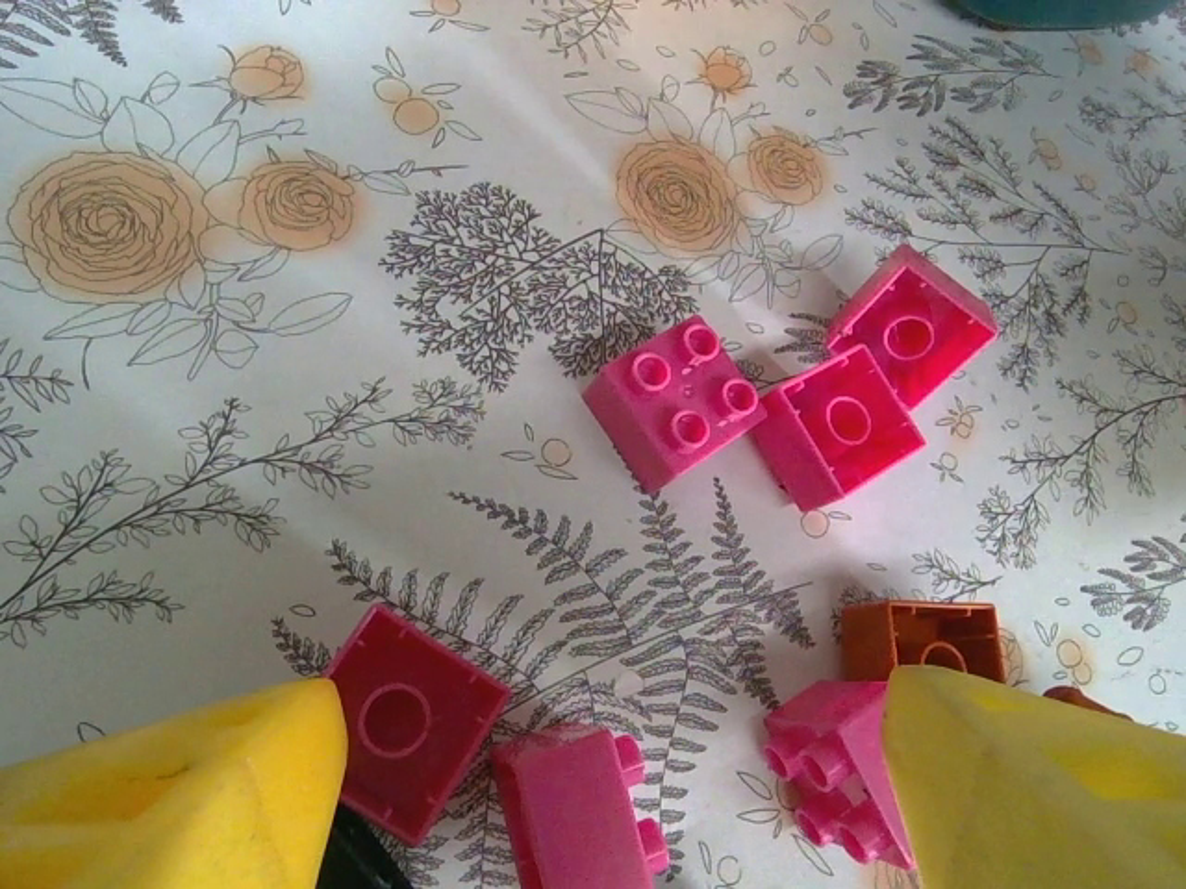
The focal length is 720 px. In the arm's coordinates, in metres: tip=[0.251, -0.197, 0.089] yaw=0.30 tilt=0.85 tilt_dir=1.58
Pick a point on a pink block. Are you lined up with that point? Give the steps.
Pink block: pixel (673, 399)
Spot straight below the gripper: (512, 711)
Error right in the picture ≈ 0.033 m
Error up in the picture ≈ 0.069 m
Picture right, in the arm's axes = (cos(yaw), sin(yaw)) = (cos(0.30), sin(0.30)) = (0.955, 0.296)
Picture up, in the arm's axes = (-sin(yaw), cos(yaw)) = (-0.296, 0.955)
Move = error right · picture right + error up · picture up = 0.033 · (0.955, 0.296) + 0.069 · (-0.296, 0.955) = (0.011, 0.076) m
New position = tip + move = (0.251, -0.197) + (0.011, 0.076) = (0.262, -0.121) m
Distance to move = √(0.011² + 0.076²) = 0.077 m
Lined up (within 0.02 m)? 0.077 ≥ 0.02, so no
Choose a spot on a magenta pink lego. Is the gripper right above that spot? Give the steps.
Magenta pink lego: pixel (838, 426)
Spot straight below the gripper: (512, 711)
Error right in the picture ≈ 0.080 m
Error up in the picture ≈ 0.068 m
Picture right, in the arm's axes = (cos(yaw), sin(yaw)) = (cos(0.30), sin(0.30)) = (0.955, 0.296)
Picture up, in the arm's axes = (-sin(yaw), cos(yaw)) = (-0.296, 0.955)
Move = error right · picture right + error up · picture up = 0.080 · (0.955, 0.296) + 0.068 · (-0.296, 0.955) = (0.056, 0.089) m
New position = tip + move = (0.251, -0.197) + (0.056, 0.089) = (0.307, -0.108) m
Distance to move = √(0.056² + 0.089²) = 0.105 m
Lined up (within 0.02 m)? 0.105 ≥ 0.02, so no
